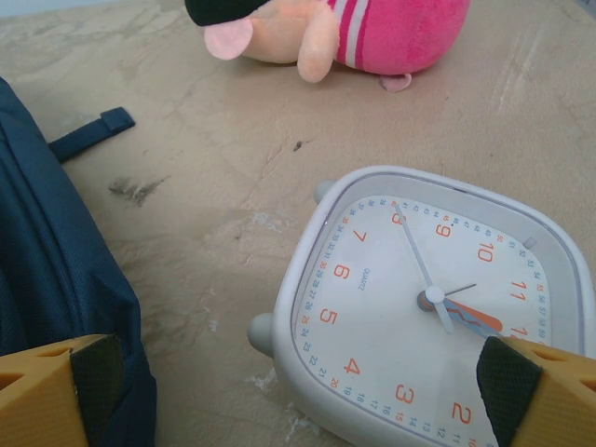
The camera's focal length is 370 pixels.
Operator: If the gripper moved right, as seen from its wrist camera, would that carry it toward the short navy strap at (93, 130)?
1) no 2) yes
Robot: 1)
Operator: In the camera image, is it false that the short navy strap at (93, 130) isn't on the plush toy at (372, 32)'s right?
1) yes 2) no
Robot: 2)
Operator: Suppose the white clock at (411, 308) and the short navy strap at (93, 130) were shifted, keeping their distances from the camera, so it looked straight through both. Which would be in front, the short navy strap at (93, 130) or the white clock at (411, 308)?
1) the short navy strap 2) the white clock
Robot: 2)
Operator: If the robot collected items in top-down order as shown in the photo, which of the plush toy at (372, 32) or the white clock at (411, 308) would be collected later?
1) the plush toy 2) the white clock
Robot: 2)
Operator: Suppose a radar at the camera lens pinged once. Would the echo off the short navy strap at (93, 130) arrive after the echo off the white clock at (411, 308)?
1) yes 2) no
Robot: 1)
Operator: Which half of the photo would you search to find the part of the backpack at (47, 278), right or left?
1) right 2) left
Robot: 2)
